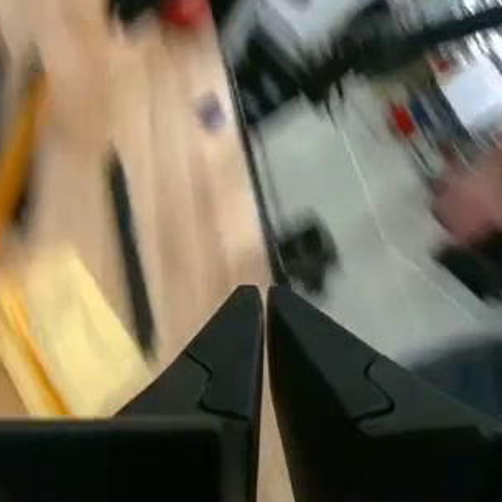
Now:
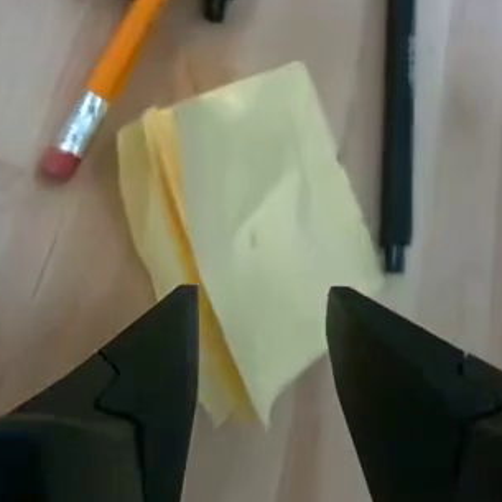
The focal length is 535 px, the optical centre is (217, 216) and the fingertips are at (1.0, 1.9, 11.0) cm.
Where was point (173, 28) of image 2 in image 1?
[0, 246]
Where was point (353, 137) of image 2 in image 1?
[109, 283]
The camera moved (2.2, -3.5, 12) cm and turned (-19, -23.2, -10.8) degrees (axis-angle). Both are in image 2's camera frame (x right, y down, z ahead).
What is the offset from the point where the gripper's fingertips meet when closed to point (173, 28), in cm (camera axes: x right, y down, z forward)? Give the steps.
In image 1: (0, 246)
Lens distortion: small
With the camera's turn undone = (0, 246) rotated by (19, 23.2, 10.8) degrees = (239, 47)
Disparity in x = 239 - 173 = 66 px
Pixels from centre = 239 - 217 = 22 px
Depth = (focal length * move right - pixels from centre * move ahead) / disparity = (535 * 2.2 - 22 * 12) / 66 = (1177 - 264) / 66 = 913 / 66 = 13.8 cm
Right of the camera = (x - centre x) * depth / focal length = (173 - 217) * 13.8 / 535 = -1.1 cm
Down from the camera = (y - centre y) * depth / focal length = (28 - 216) * 13.8 / 535 = -4.8 cm
Offset = (right, down, depth) - fingertips = (-1.1, -4.8, 13.8) - (1.0, 1.9, 11.0) = (-2.1, -6.7, 2.8) cm
Between the fingers? no
